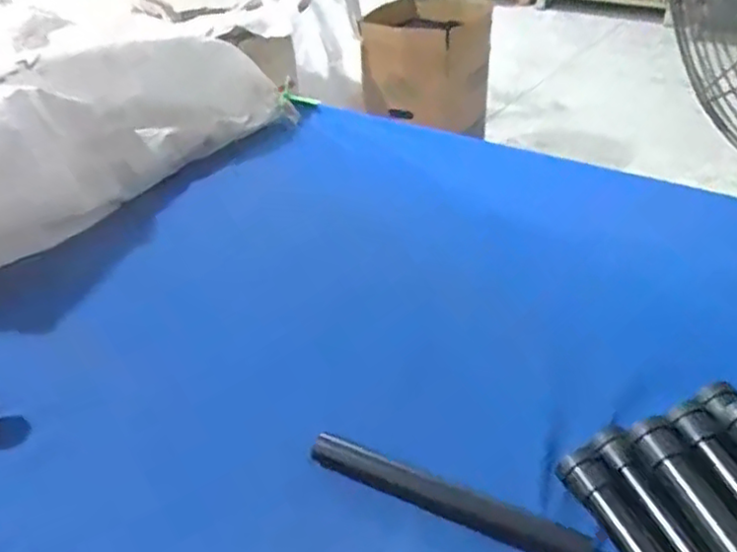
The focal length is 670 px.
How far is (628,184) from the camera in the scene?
987 millimetres

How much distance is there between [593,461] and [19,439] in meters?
0.480

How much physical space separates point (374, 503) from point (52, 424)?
0.297m

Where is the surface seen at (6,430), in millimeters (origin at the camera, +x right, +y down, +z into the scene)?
(-313, 133, 582)

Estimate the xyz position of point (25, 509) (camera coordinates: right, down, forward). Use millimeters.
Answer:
(-272, 185, 533)

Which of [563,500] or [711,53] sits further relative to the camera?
[711,53]

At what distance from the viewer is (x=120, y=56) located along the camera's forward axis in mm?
903

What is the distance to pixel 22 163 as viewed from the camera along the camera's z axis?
2.463 ft

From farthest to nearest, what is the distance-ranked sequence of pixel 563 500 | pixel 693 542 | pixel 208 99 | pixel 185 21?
pixel 185 21, pixel 208 99, pixel 563 500, pixel 693 542

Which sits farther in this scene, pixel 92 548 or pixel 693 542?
pixel 92 548

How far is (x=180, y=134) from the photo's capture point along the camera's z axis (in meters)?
1.004

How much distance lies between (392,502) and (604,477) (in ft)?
0.532

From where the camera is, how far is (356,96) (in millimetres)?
2821

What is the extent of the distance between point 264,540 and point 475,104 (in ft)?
7.037

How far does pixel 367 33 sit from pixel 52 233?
4.996 ft

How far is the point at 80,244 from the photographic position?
84.1 cm

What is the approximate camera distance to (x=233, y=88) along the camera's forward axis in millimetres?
1166

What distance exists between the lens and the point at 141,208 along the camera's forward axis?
3.157 feet

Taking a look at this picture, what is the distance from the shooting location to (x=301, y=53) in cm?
259.7

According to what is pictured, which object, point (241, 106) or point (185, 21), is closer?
point (241, 106)

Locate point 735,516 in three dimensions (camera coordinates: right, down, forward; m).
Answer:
(0.252, 0.165, 0.456)

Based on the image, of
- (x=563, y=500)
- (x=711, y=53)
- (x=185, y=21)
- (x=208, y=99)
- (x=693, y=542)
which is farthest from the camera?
(x=185, y=21)

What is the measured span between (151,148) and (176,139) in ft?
0.138
